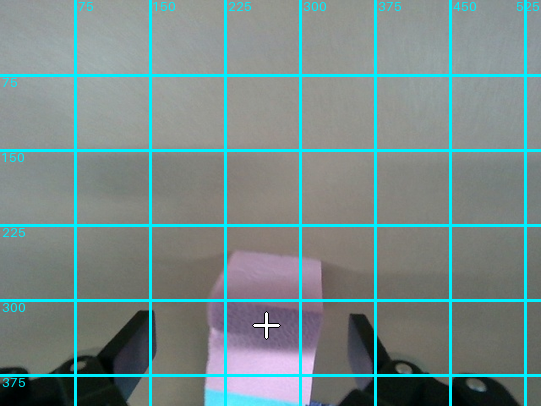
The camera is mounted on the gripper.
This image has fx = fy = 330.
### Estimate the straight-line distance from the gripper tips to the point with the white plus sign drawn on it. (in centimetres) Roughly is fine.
From the fingertips, the distance to the point with the white plus sign drawn on it comes to 1 cm.

